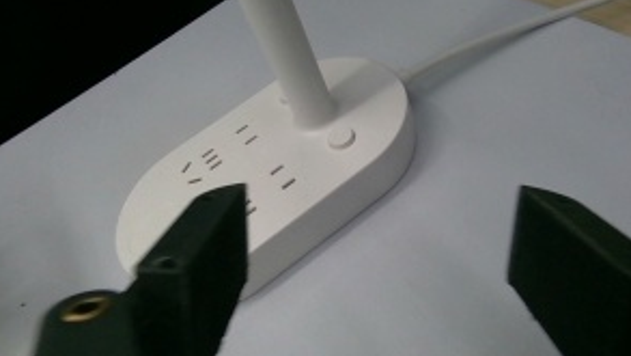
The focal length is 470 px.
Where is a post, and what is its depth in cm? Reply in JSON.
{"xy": [281, 29], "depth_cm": 20.9}
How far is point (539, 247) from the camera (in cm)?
9.0
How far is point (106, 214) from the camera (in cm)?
31.2
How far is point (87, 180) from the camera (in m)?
0.341
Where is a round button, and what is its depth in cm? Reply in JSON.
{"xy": [341, 139], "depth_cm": 24.3}
